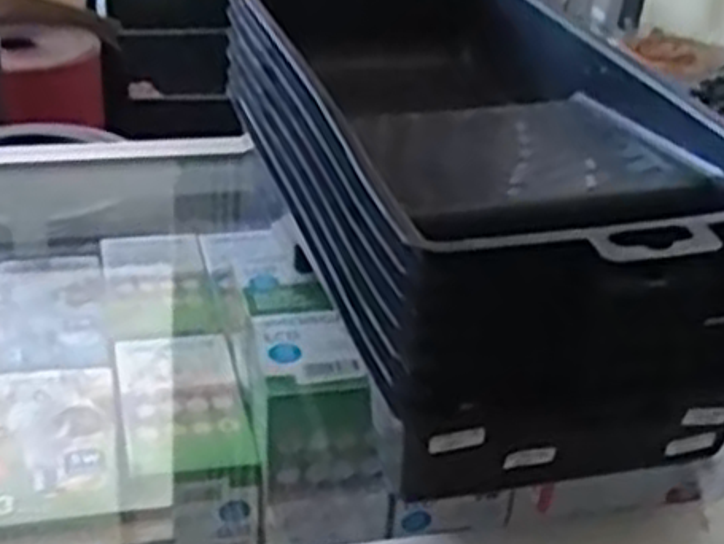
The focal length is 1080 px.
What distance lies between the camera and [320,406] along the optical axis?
1.611ft

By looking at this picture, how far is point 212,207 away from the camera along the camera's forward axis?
712 mm

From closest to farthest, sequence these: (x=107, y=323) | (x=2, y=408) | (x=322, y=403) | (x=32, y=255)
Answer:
(x=322, y=403) → (x=2, y=408) → (x=107, y=323) → (x=32, y=255)

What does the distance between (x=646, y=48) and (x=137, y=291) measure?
673mm

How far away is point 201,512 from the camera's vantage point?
1.722ft

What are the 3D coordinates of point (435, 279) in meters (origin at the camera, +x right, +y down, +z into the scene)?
(0.023, 0.002, 0.337)

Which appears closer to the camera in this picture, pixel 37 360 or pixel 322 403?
pixel 322 403

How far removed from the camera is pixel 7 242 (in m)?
0.693

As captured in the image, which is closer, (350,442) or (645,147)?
(645,147)

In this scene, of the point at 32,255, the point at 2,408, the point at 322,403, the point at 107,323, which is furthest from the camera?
the point at 32,255

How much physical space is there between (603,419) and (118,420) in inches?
10.30

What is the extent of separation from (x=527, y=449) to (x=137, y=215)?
39.5 centimetres

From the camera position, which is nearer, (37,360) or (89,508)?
(89,508)

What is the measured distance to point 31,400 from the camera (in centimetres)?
55.6

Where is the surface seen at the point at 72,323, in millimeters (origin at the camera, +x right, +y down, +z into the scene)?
(-168, 30, 622)

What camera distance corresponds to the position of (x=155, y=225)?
71.5 cm

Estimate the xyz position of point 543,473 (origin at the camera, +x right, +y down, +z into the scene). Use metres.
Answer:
(0.068, 0.076, 0.405)

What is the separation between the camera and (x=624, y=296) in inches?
13.71

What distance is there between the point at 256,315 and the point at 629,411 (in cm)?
20.8

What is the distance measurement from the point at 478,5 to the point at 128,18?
1.586m

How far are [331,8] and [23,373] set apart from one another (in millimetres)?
267

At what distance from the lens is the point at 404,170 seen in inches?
18.00

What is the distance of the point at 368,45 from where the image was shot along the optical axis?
0.636 meters
